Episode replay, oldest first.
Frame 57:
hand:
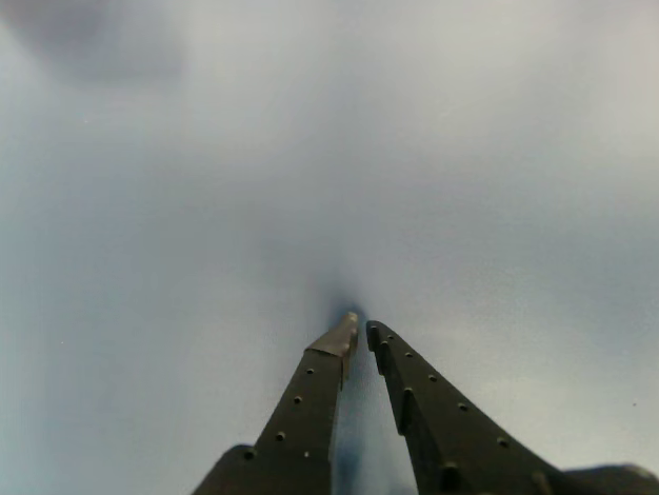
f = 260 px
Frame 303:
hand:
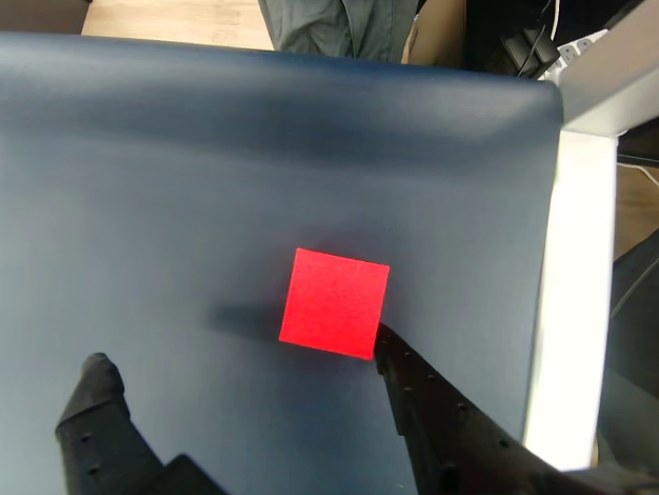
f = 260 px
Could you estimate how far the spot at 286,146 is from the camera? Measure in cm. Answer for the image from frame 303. ~13.8 cm
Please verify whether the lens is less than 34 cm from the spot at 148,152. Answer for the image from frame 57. yes
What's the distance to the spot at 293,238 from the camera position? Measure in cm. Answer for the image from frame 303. ~13.7 cm
